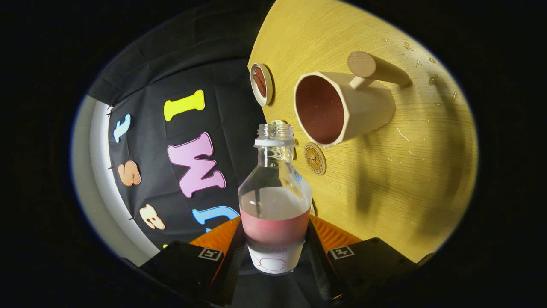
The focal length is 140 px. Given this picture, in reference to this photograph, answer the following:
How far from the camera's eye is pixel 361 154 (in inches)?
8.26

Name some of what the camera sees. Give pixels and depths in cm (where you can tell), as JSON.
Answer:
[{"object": "cream cup", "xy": [342, 107]}, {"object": "small round brown coaster", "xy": [315, 159], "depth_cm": 37.5}, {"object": "small white dish", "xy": [261, 84], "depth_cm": 49.5}, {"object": "wooden table", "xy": [384, 192], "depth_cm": 17.5}, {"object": "clear open bottle", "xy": [274, 201]}]

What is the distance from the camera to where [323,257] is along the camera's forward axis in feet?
0.219

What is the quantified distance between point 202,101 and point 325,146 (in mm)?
840

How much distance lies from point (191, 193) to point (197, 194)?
0.038 m

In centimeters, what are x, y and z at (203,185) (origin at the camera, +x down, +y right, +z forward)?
(16.7, -43.2, 71.4)

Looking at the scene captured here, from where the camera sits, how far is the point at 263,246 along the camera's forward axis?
100mm

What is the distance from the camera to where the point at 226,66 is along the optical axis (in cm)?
70.5

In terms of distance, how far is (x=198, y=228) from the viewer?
27.75 inches

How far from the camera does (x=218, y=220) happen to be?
739 millimetres

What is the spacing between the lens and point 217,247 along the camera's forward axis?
0.251 feet

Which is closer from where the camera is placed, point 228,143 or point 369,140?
point 369,140

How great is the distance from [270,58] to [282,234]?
21.14 inches

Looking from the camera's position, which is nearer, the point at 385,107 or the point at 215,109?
the point at 385,107

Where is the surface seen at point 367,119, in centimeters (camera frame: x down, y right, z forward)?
(-4.4, 8.4, 10.7)

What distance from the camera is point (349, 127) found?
0.337ft

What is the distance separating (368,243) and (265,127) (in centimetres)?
12.7
